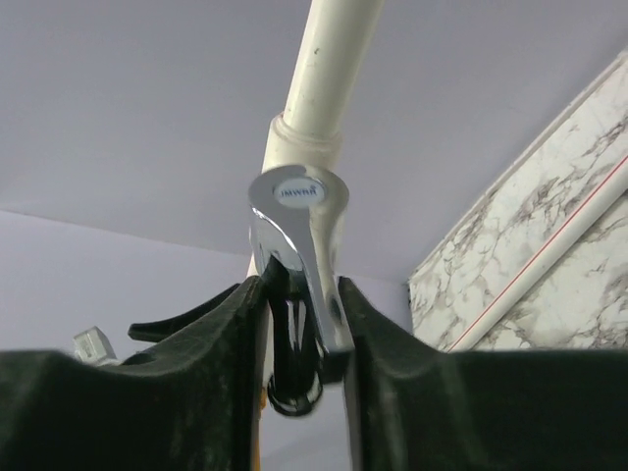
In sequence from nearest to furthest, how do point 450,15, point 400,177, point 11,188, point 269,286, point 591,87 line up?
point 269,286 → point 450,15 → point 591,87 → point 400,177 → point 11,188

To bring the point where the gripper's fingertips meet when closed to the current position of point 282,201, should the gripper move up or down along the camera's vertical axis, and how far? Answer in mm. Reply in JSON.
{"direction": "up", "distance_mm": 30}

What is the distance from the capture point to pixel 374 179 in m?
0.674

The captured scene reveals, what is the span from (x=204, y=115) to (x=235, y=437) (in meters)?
0.548

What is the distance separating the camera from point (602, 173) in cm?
45.2

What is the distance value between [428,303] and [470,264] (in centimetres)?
15.0

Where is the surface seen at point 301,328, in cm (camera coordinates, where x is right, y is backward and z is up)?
(-0.5, -11.5, -2.7)

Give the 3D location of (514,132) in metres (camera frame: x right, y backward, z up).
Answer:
(0.296, -0.572, 0.158)

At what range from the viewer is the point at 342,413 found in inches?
29.53

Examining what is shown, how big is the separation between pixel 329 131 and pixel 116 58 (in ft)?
1.529

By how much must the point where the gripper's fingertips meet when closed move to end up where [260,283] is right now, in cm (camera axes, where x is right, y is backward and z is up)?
(-1.4, 1.7, 0.4)

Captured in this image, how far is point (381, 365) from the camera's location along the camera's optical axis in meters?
0.068

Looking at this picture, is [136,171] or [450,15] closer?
[450,15]

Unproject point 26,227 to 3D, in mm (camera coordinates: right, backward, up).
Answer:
(-596, -780, 23)

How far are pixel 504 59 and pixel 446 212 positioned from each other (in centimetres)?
30.7

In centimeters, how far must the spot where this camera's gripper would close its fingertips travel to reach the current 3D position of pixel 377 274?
80.8

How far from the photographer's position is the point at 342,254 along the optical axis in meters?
0.881

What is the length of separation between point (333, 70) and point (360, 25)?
0.019m

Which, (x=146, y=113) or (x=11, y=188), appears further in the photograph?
(x=11, y=188)

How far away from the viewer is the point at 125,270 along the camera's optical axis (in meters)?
0.788

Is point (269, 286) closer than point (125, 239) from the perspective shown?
Yes

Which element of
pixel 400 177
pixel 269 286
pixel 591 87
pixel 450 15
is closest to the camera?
pixel 269 286

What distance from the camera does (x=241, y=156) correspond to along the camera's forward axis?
0.639m

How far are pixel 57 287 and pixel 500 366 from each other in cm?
87.3

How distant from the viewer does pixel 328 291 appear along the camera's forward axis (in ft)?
0.303

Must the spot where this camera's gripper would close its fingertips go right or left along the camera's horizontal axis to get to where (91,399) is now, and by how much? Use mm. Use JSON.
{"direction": "left", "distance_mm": 20}

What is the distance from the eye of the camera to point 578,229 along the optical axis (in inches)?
18.22
